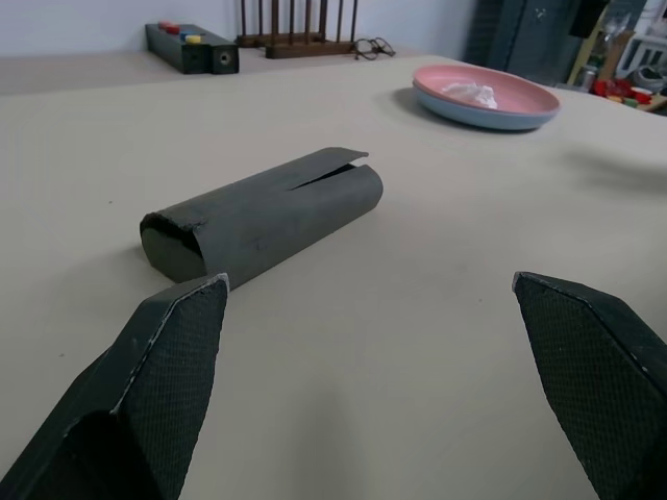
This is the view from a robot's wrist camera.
estimated 3D distance, the surface at x=196, y=385 to the surface at x=514, y=102 (meters):
0.61
the surface at x=360, y=425 camera depth (meters):
0.15
depth difference (the surface at x=260, y=43 farther than the surface at x=569, y=358) (meters):
0.69
